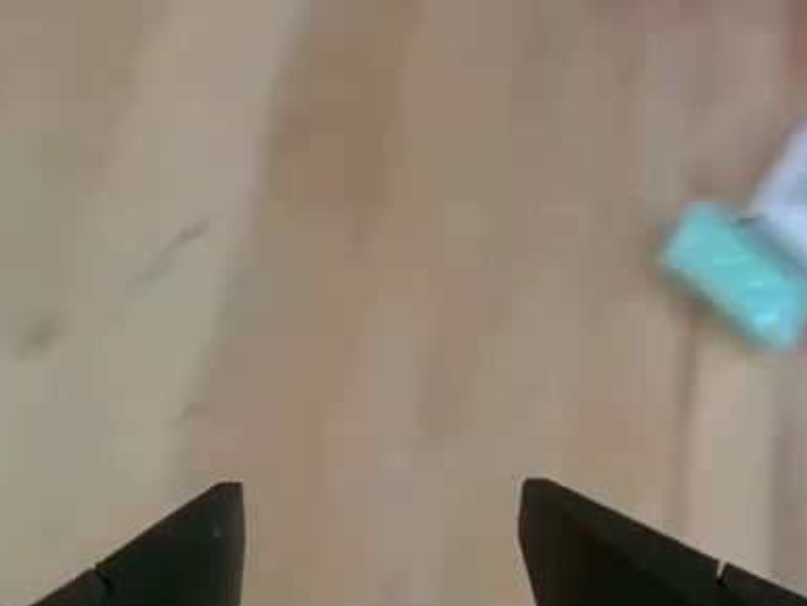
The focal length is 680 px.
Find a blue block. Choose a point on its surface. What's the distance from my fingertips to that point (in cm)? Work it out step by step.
Where the fingertips would meet: at (378, 502), depth ≈ 11.0 cm
Blue block: at (722, 261), depth ≈ 28.2 cm
Ahead = object depth − fingertip depth = 28.2 − 11.0 = 17.2 cm
Right of the fingertips ≈ 16.0 cm
Down from the fingertips ≈ -7.0 cm
Straight-line distance = √(ahead² + right² + down²) = √(17.2² + 16.0² + (-7.0)²) = 24.5 cm
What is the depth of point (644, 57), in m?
0.311
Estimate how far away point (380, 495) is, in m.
0.232
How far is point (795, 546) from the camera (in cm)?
27.4
